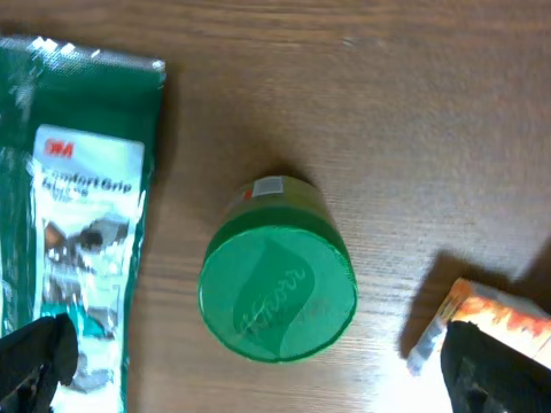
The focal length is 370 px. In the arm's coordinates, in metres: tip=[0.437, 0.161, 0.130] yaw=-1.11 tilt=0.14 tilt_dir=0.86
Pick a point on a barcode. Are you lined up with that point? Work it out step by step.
Barcode: pixel (270, 185)
Spot straight below the gripper: (256, 255)
Gap right in the image ≈ 0.005 m
Gap up in the image ≈ 0.014 m
Image right, in the arm's axes = (cos(yaw), sin(yaw)) = (cos(-1.11), sin(-1.11)) = (0.445, -0.896)
Image up, in the arm's axes = (-sin(yaw), cos(yaw)) = (0.896, 0.445)
Move = gap right × image right + gap up × image up = 0.005 × (0.445, -0.896) + 0.014 × (0.896, 0.445) = (0.015, 0.002) m
Goal = tip + move = (0.437, 0.161) + (0.015, 0.002) = (0.452, 0.163) m
Length of the move = √(0.015² + 0.002²) = 0.015 m
Lined up (within 0.02 m)? 0.015 < 0.02, so yes
